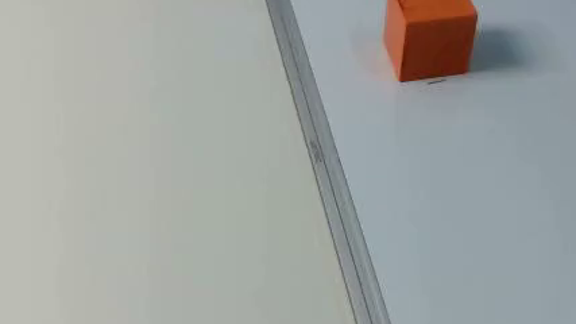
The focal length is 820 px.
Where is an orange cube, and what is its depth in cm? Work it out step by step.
Position in the image: (430, 29)
Endpoints: (384, 33), (476, 22)
Apparent size = √((476 - 384)² + (33 - 22)²) = 93 px
Actual size ≈ 6.7 cm
Distance from the camera = focal length × actual size / apparent size = 820 × 6.7 / 93 = 59.1 cm
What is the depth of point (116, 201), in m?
0.547
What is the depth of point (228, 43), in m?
0.656
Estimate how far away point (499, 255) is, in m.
0.496
